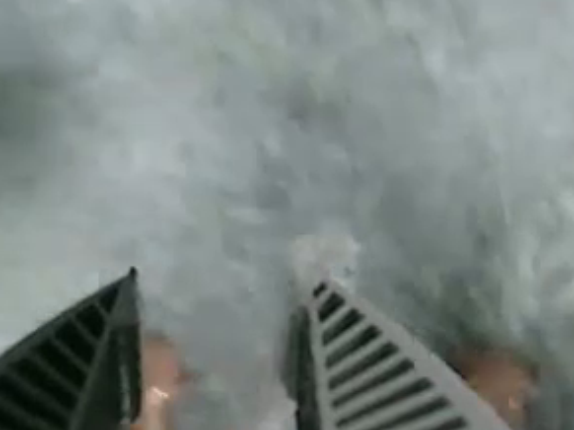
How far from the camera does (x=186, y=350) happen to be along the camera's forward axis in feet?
0.654

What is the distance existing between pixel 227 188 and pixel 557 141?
0.083 meters

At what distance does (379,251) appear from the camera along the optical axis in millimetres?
212

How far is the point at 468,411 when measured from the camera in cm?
9.9

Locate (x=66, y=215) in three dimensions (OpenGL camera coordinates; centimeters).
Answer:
(-5.0, 0.0, -19.7)

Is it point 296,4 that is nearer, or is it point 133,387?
point 133,387

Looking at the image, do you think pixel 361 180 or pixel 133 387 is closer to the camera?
pixel 133 387

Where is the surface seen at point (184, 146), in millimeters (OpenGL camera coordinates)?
(-24, 16, -206)

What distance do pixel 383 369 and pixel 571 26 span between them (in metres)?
0.155

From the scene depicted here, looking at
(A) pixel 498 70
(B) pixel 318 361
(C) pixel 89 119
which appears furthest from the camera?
(A) pixel 498 70

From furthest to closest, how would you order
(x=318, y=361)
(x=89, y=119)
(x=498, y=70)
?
(x=498, y=70)
(x=89, y=119)
(x=318, y=361)

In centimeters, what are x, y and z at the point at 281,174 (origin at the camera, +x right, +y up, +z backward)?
(-0.1, 1.0, -21.0)

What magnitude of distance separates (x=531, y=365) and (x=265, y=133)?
8.1cm

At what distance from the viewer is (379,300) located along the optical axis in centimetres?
21.0

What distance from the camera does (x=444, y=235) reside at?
0.708ft

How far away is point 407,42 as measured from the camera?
0.732 ft

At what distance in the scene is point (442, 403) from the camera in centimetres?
10.2

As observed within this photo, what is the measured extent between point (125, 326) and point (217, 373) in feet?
0.260

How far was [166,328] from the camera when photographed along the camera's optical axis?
199 mm

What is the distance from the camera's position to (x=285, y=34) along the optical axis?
21.7 cm

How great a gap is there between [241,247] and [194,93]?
0.125ft

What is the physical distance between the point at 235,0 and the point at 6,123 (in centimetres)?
6.3
